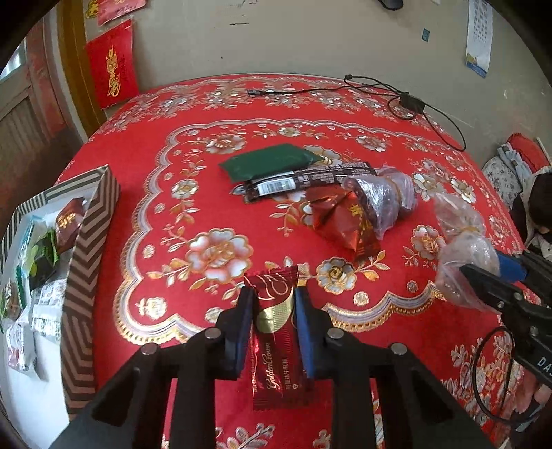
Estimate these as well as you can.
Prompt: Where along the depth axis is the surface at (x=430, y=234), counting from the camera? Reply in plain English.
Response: Estimated at 17.2 cm.

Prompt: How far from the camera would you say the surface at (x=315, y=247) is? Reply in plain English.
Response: It's about 15.8 cm away.

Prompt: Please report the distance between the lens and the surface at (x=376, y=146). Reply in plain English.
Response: Close to 25.0 cm.

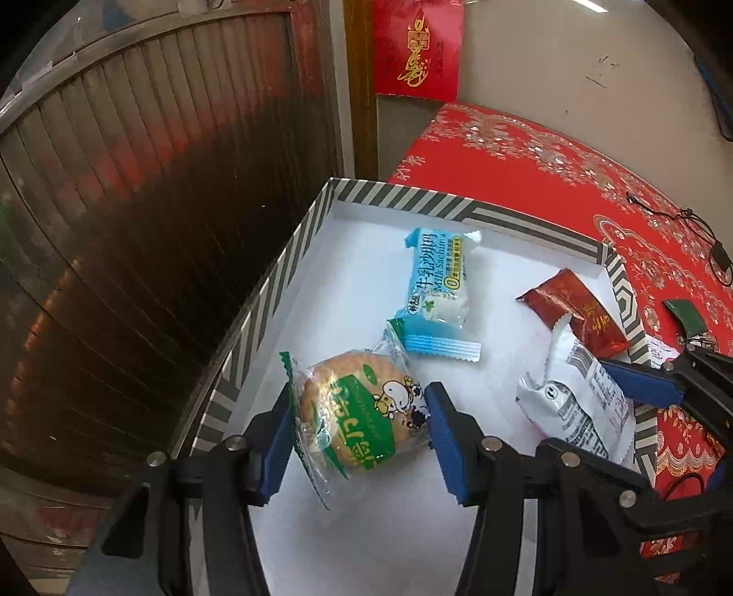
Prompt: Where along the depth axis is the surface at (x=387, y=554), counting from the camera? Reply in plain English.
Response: Estimated at 9.3 cm.

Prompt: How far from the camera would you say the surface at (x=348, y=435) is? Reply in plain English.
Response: It's about 9.8 cm away.

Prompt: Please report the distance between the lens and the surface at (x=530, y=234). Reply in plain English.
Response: Close to 16.3 cm.

